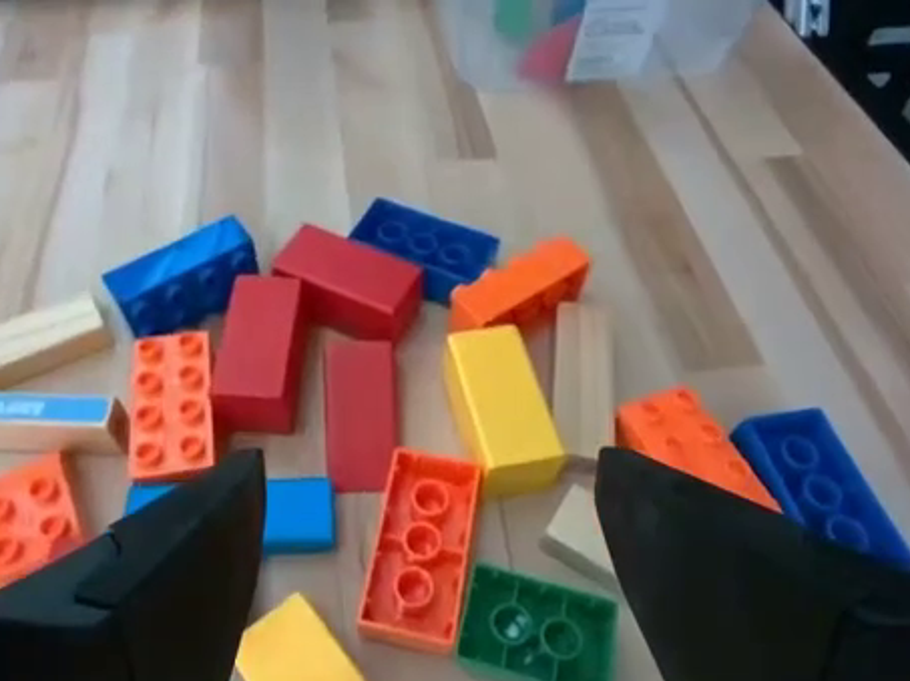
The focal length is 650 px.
> Measured only along the gripper's pointing direction, how far away from the fingertips is the orange block at (517, 292), in millimeters? Answer in JSON.
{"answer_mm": 170}
> What left/right and up/down correction puts the green block at (535, 641) dead ahead of the jaws, in millimeters? Answer in JSON. Count right and up as positive.
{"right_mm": 43, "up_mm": -98}
> you're the gripper. is the blue block at (790, 444) less than 100 millimeters from your fingertips? Answer in JSON.
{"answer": false}
> What lateral offset separates the orange block at (517, 292) from the gripper's fingertips, in millimeters? Answer in JSON. Use signs: + is right.
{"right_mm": 51}
> Project the fingertip-to-green block at (535, 641) vector onto the approach axis: how long is it, in millimeters? Answer in JSON.
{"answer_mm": 68}
